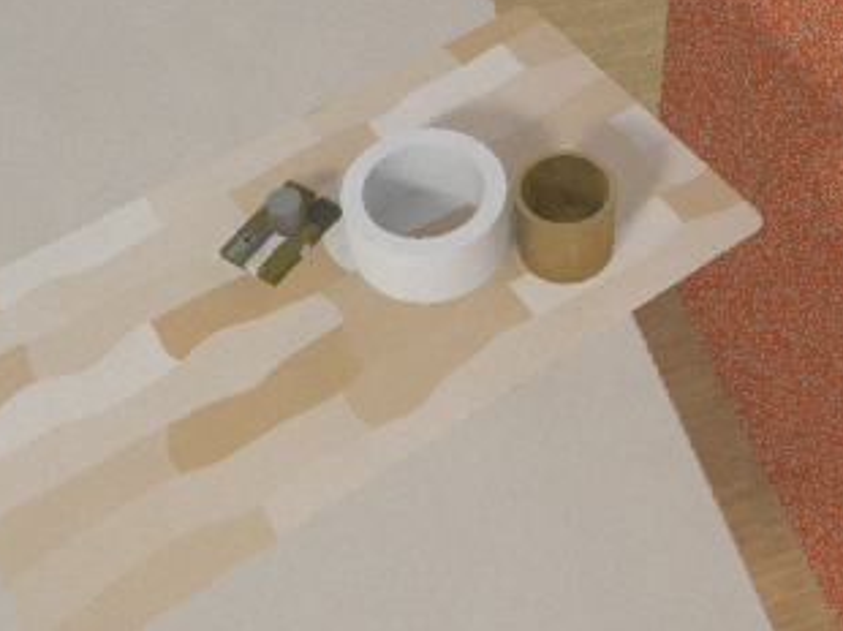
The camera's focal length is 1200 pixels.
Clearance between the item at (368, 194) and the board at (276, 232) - 1.1 cm
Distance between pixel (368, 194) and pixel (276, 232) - 6.7 cm
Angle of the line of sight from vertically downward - 34°
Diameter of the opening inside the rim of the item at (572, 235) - 5.4 cm
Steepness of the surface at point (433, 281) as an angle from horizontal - 90°
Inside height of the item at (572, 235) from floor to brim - 4.8 cm
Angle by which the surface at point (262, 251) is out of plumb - 89°
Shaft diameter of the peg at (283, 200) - 2.2 cm
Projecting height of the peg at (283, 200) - 2.3 cm
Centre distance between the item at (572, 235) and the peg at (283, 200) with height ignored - 17.8 cm
